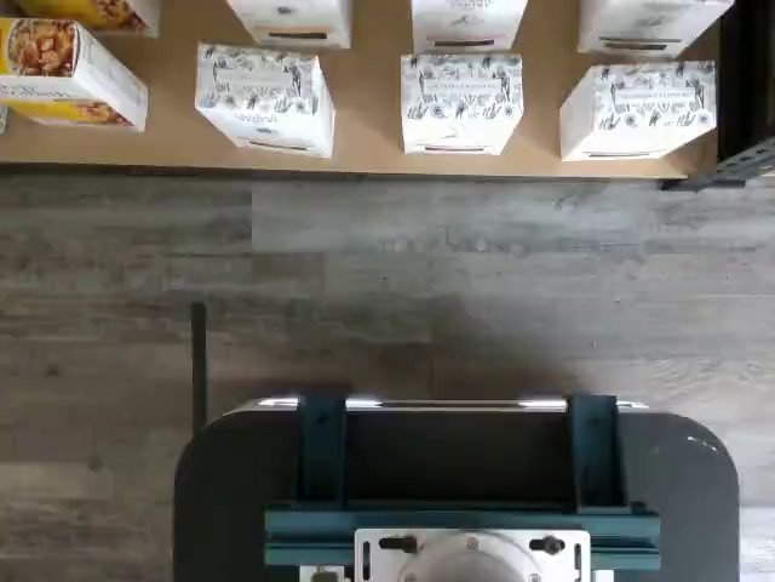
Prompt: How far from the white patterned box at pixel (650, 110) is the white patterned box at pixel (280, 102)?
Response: Just about 14.5 inches.

